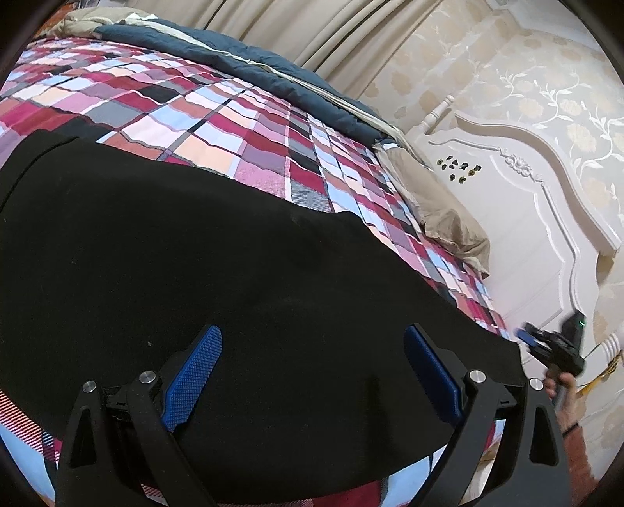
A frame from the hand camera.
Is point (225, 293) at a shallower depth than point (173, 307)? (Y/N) N
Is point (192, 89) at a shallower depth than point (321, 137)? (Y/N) Y
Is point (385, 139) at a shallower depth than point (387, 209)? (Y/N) N
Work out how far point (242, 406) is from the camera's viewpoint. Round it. approximately 9 cm
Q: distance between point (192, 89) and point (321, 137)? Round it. approximately 36 cm
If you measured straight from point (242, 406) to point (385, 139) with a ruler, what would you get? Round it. approximately 101 cm
